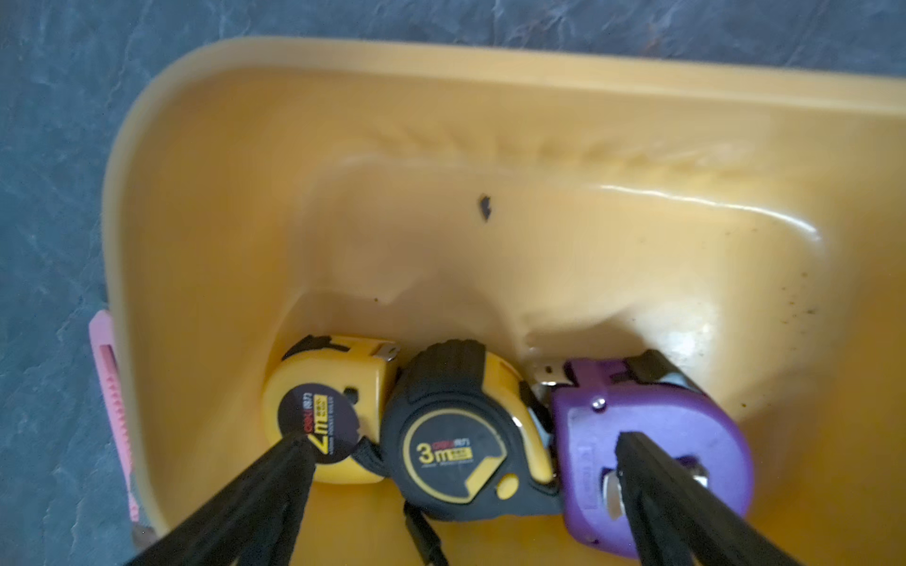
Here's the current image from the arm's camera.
1. Planning a pinch grasp on the black tape measure at x=467, y=456: how wide is it?
A: 12.0cm
B: 6.4cm
B
